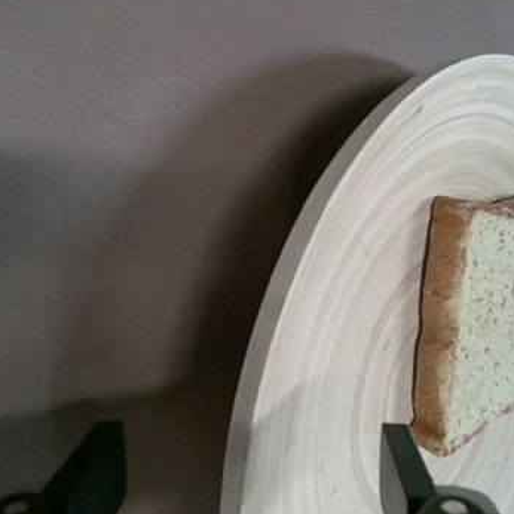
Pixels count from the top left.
Which way must the bread move to reach the plate at (355, 334), left or right?

left

Does 7 cm of forward motion overshoot the bread, in terms of where the gripper's fingertips end up?

no

